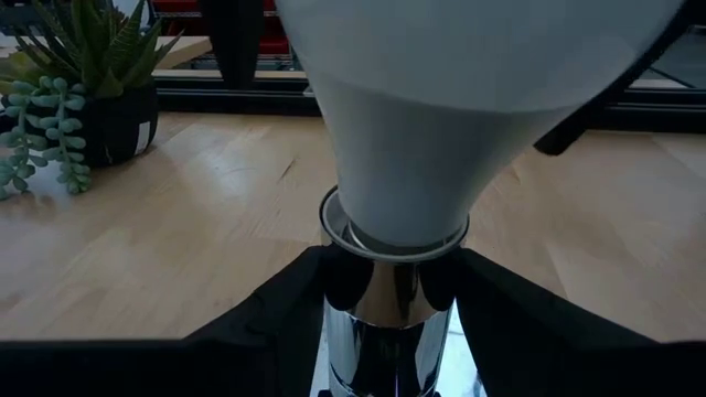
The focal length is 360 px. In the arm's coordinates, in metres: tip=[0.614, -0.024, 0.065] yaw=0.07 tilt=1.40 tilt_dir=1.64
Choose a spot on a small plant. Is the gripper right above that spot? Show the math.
Small plant: at (66, 99)
Spot straight below the gripper: (381, 377)
Error right in the image ≈ -0.205 m
Error up in the image ≈ 0.155 m
Image right, in the arm's axes = (cos(yaw), sin(yaw)) = (cos(0.07), sin(0.07)) = (0.998, 0.070)
Image up, in the arm's axes = (-sin(yaw), cos(yaw)) = (-0.070, 0.998)
Move = error right * image right + error up * image up = -0.205 * (0.998, 0.070) + 0.155 * (-0.070, 0.998) = (-0.215, 0.140) m
Goal = tip + move = (0.614, -0.024) + (-0.215, 0.140) = (0.399, 0.116) m
Distance to move = sqrt((-0.215)^2 + 0.140^2) = 0.257 m
Lined up (within 0.02 m)? 0.257 >= 0.02, so no
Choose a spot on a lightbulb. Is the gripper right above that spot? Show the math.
Lightbulb: at (403, 143)
Spot straight below the gripper: (381, 377)
Error right in the image ≈ -0.002 m
Error up in the image ≈ -0.029 m (as if seen from straight overhead; perspective puts the point's pixel above the landing spot)
Image right, in the arm's axes = (cos(yaw), sin(yaw)) = (cos(0.07), sin(0.07)) = (0.998, 0.070)
Image up, in the arm's axes = (-sin(yaw), cos(yaw)) = (-0.070, 0.998)
Move = error right * image right + error up * image up = -0.002 * (0.998, 0.070) + (-0.029) * (-0.070, 0.998) = (0.000, -0.029) m
Goal = tip + move = (0.614, -0.024) + (0.000, -0.029) = (0.614, -0.053) m
Distance to move = sqrt(0.000^2 + (-0.029)^2) = 0.029 m
Lined up (within 0.02 m)? 0.029 >= 0.02, so no
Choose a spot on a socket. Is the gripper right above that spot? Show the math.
Socket: at (384, 320)
Spot straight below the gripper: (381, 377)
Error right in the image ≈ -0.003 m
Error up in the image ≈ -0.023 m (as if seen from straight overhead; perspective puts the point's pixel above the landing spot)
Image right, in the arm's axes = (cos(yaw), sin(yaw)) = (cos(0.07), sin(0.07)) = (0.998, 0.070)
Image up, in the arm's axes = (-sin(yaw), cos(yaw)) = (-0.070, 0.998)
Move = error right * image right + error up * image up = -0.003 * (0.998, 0.070) + (-0.023) * (-0.070, 0.998) = (-0.001, -0.023) m
Goal = tip + move = (0.614, -0.024) + (-0.001, -0.023) = (0.613, -0.047) m
Distance to move = sqrt((-0.001)^2 + (-0.023)^2) = 0.023 m
Lined up (within 0.02 m)? 0.023 >= 0.02, so no
